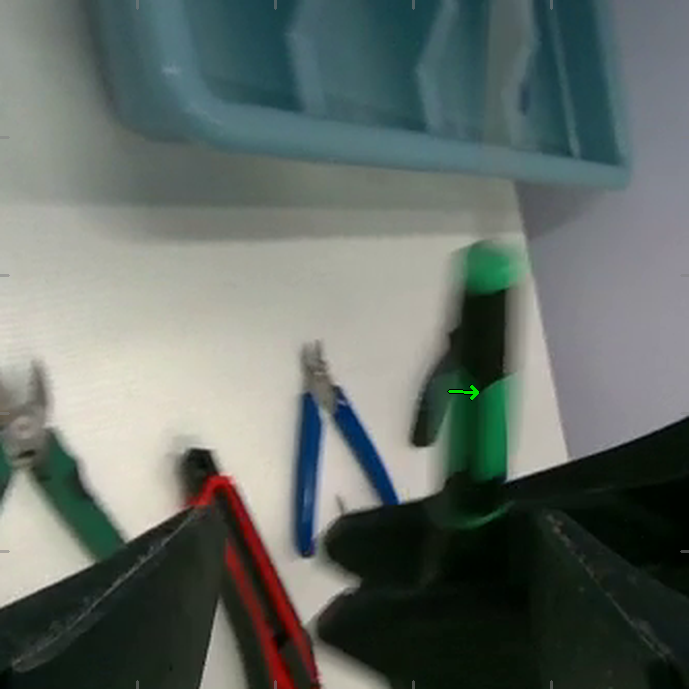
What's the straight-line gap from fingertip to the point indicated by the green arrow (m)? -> 0.036
